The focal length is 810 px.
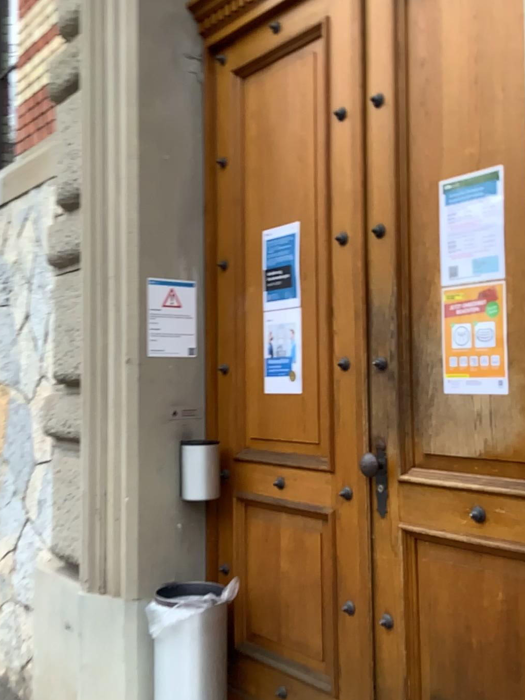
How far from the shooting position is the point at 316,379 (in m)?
2.71

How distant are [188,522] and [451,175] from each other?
164 centimetres

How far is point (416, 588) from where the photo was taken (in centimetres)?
237

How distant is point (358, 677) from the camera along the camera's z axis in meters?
2.52

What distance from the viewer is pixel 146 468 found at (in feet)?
10.00

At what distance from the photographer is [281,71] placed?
290 cm

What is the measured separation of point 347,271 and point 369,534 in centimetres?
82

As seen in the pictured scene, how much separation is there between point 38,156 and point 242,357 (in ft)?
5.88

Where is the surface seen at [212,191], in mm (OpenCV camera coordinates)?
(-196, -618, 3159)

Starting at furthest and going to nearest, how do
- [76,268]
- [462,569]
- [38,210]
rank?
[38,210], [76,268], [462,569]

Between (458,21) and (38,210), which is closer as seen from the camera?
(458,21)

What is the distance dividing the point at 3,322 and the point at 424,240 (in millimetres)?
2780

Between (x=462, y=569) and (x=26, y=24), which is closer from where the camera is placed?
(x=462, y=569)

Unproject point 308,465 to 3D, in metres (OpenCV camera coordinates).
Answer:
(0.15, 0.38, 2.74)

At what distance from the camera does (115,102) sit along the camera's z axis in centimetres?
309

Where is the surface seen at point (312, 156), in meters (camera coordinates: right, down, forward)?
(0.17, -0.65, 2.73)

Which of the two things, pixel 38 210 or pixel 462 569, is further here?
pixel 38 210

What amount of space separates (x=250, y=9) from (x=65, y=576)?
7.83 ft

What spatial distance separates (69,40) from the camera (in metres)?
3.81

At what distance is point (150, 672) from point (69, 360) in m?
1.32

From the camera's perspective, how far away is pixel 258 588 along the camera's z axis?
296 centimetres

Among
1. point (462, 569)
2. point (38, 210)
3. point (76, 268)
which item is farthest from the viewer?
point (38, 210)

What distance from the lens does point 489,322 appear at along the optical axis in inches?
84.8
